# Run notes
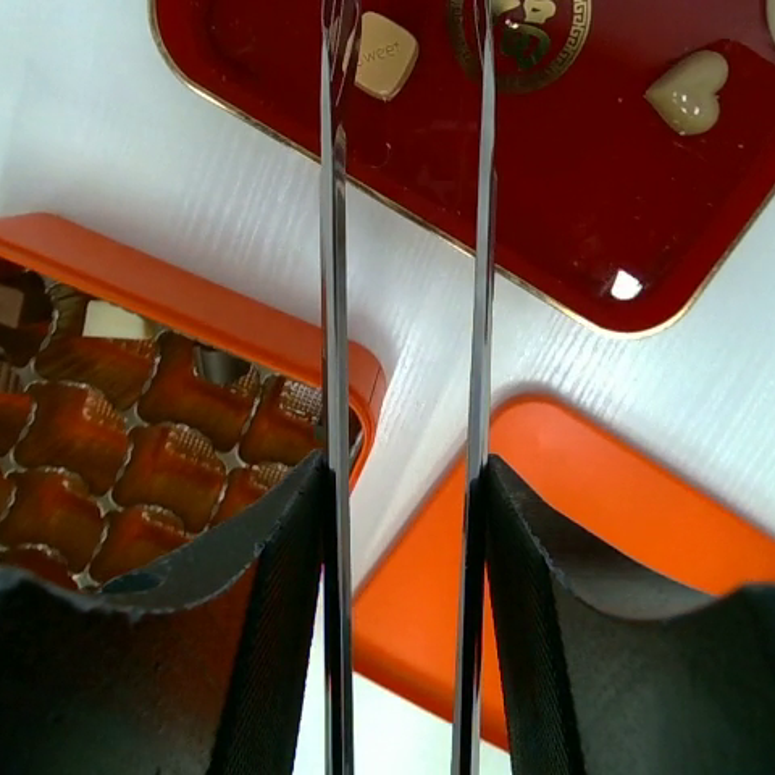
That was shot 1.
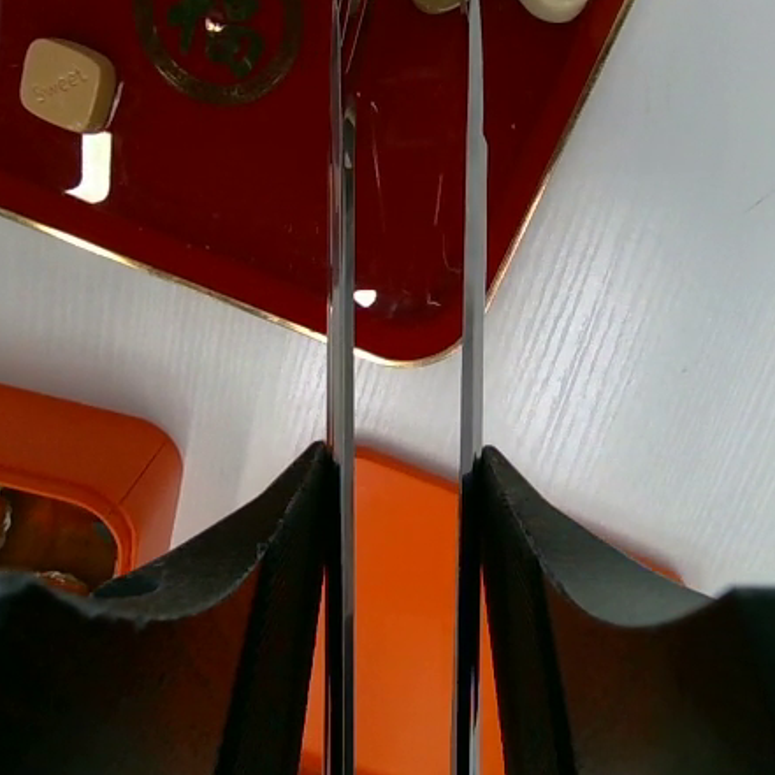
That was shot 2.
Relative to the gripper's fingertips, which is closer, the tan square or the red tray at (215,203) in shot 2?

red tray

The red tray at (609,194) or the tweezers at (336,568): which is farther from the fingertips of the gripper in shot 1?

red tray

